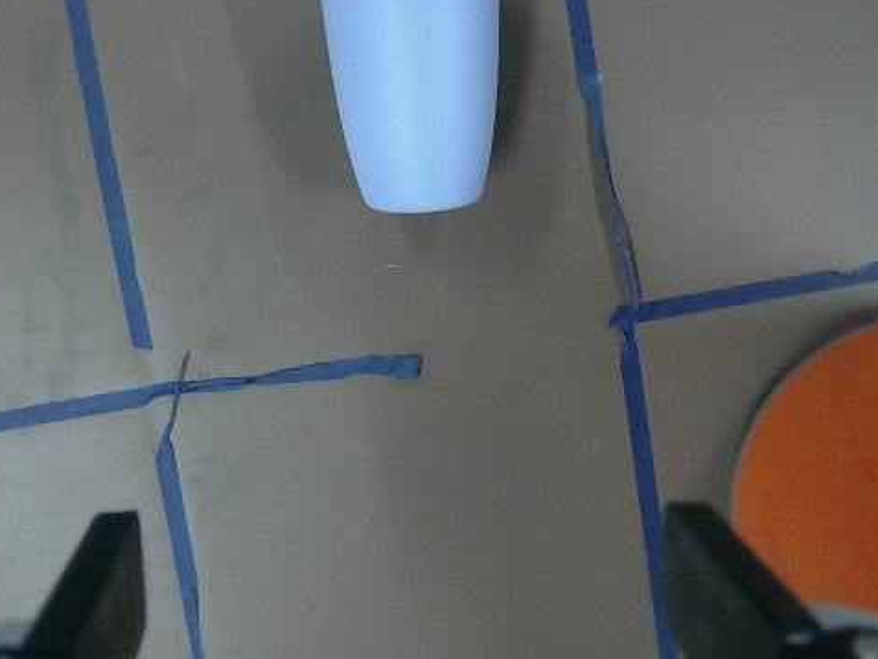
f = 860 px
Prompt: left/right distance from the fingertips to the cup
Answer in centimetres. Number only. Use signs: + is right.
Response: +1.7

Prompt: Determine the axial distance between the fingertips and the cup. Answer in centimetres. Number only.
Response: 19.9

